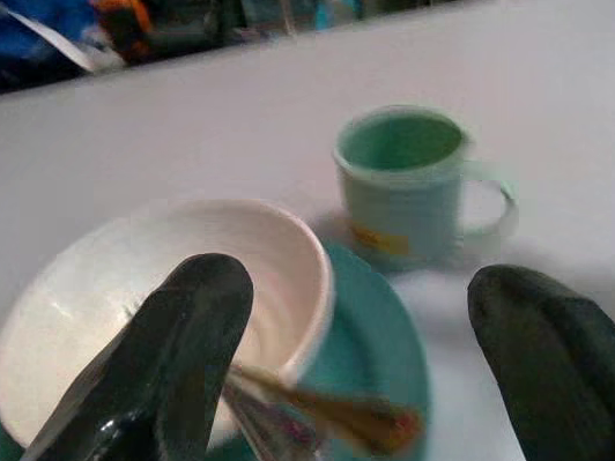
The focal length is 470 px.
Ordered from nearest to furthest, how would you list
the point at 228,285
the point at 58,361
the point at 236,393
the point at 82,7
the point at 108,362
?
the point at 108,362
the point at 228,285
the point at 236,393
the point at 58,361
the point at 82,7

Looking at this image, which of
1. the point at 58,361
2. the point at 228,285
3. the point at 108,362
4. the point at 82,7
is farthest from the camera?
the point at 82,7

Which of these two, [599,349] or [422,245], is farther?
[422,245]

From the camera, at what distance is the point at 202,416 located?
0.250 ft

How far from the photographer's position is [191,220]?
27.5 centimetres

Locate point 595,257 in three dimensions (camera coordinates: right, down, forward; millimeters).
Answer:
(172, 16, 276)

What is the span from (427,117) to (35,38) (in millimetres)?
637

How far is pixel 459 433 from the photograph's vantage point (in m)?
0.207

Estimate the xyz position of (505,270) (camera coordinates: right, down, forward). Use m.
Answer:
(0.038, 0.008, 0.089)

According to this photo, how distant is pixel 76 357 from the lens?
23.7 centimetres

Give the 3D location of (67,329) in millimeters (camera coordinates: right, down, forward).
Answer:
(-122, 51, 242)

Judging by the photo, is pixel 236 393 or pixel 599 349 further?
pixel 236 393

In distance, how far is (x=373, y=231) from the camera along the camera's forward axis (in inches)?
11.28

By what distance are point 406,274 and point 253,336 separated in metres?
0.099

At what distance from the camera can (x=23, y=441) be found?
0.623 feet

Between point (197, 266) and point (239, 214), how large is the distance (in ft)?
0.596

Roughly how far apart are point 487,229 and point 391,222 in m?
0.076

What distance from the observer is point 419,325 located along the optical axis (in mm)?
257

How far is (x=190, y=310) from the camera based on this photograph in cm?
7.2

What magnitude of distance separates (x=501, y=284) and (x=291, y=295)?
17.2 cm

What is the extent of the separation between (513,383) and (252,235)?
0.200 meters

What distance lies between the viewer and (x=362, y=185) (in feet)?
0.880

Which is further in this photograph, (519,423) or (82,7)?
(82,7)
